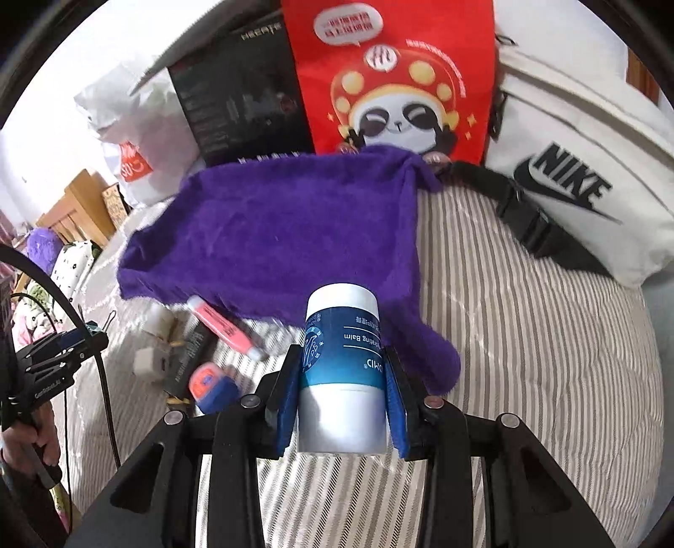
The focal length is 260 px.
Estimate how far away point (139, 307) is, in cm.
25.0
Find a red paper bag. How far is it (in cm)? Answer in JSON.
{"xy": [403, 75], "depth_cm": 20.9}
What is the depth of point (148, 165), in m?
0.30
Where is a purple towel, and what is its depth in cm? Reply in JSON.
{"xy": [253, 236], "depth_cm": 27.3}
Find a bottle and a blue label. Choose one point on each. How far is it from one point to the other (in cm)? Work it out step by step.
Bottle: pixel (342, 400), depth ≈ 8.4 cm
Blue label: pixel (342, 347), depth ≈ 9.4 cm
Difference across the image ≈ 1.7 cm
Depth difference = 9.4 − 8.4 = 1.0 cm
Distance = √(difference across the image² + depth difference²) = √(1.7² + 1.0²) = 2.0 cm
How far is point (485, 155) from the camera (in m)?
0.27
